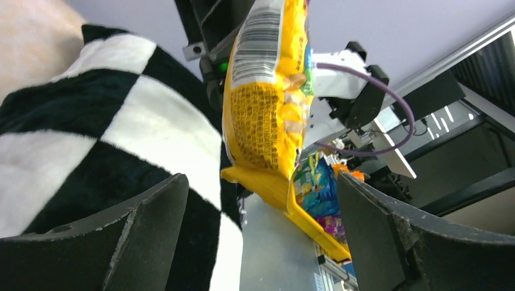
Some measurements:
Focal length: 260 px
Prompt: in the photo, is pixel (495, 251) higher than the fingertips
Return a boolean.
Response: false

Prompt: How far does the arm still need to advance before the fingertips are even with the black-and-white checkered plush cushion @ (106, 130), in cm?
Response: 11

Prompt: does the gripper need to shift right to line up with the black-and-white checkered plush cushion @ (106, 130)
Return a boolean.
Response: false

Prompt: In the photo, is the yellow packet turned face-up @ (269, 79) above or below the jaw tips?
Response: above

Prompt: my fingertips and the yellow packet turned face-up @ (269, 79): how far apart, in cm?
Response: 6

